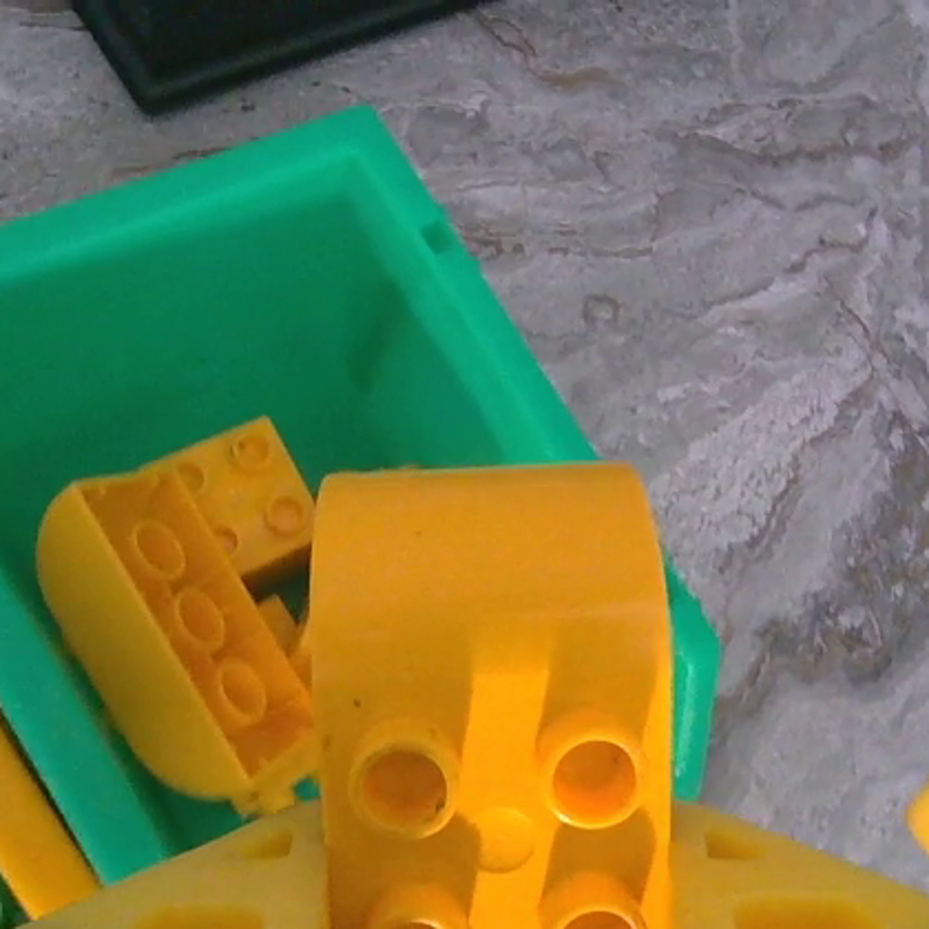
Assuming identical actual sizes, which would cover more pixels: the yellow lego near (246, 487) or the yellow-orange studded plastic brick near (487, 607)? the yellow-orange studded plastic brick
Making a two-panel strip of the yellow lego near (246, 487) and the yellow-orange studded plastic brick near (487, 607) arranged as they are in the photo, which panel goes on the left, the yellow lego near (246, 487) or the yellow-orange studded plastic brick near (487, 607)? the yellow lego
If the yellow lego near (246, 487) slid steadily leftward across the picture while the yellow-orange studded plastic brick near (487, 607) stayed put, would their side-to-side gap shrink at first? no
